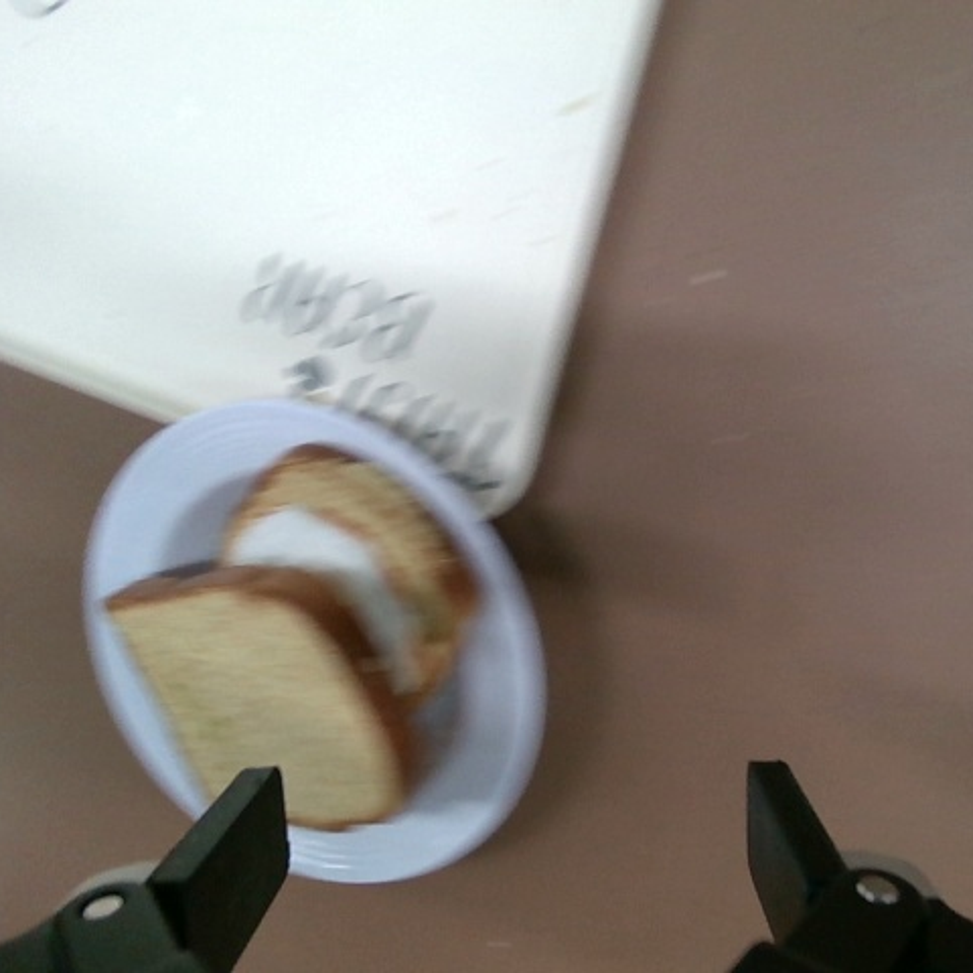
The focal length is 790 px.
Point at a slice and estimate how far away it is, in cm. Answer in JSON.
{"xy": [262, 667], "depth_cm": 28.5}
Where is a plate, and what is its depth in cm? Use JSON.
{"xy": [167, 505], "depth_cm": 34.4}
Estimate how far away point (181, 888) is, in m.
0.112
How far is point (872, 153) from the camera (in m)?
0.263
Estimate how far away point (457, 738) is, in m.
0.327
